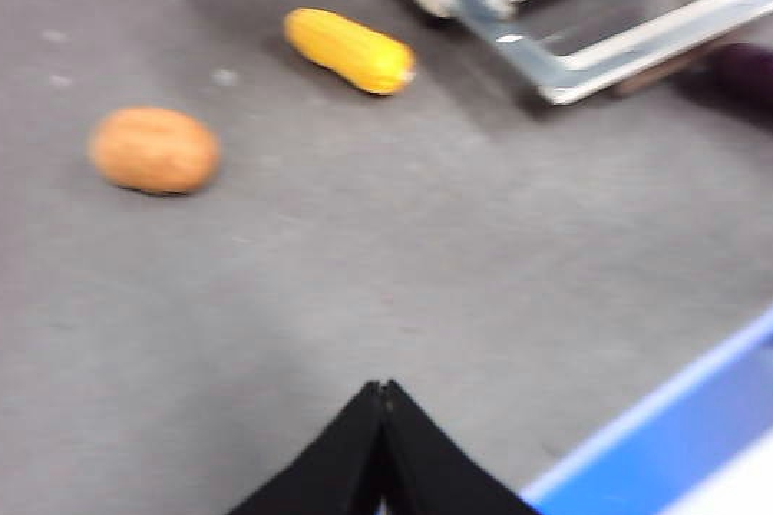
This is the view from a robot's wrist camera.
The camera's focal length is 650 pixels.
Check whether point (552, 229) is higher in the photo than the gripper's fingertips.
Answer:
yes
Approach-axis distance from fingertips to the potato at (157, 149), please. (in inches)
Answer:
14.1
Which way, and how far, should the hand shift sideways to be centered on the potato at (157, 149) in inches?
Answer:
left by 6.3
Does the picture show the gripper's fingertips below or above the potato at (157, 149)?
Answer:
below
